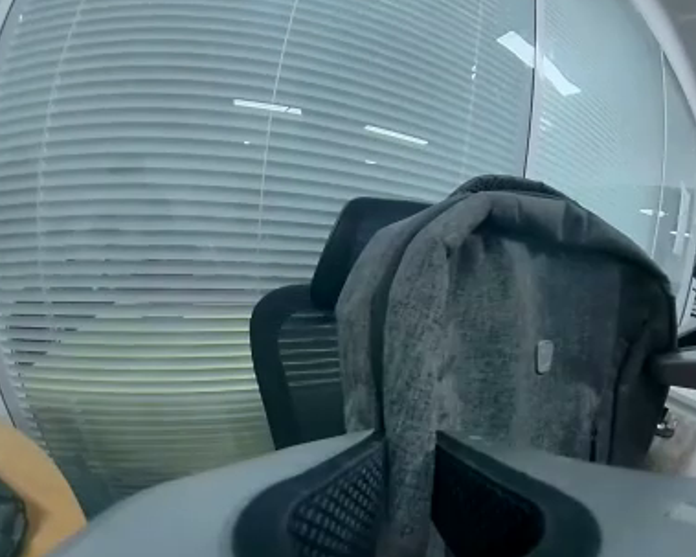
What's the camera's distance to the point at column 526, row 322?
12.8 cm
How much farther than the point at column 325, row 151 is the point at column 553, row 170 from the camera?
12.4 cm
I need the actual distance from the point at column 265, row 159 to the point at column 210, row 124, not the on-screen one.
9.9 cm
